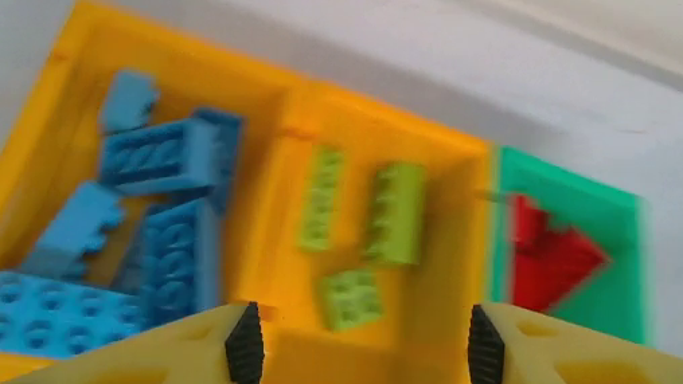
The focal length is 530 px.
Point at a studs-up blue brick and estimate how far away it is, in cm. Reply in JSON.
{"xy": [34, 316], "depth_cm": 22.4}
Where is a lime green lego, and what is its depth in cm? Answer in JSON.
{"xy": [401, 181], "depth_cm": 33.7}
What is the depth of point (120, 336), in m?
0.235
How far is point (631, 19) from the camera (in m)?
0.494
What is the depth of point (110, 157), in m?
0.282
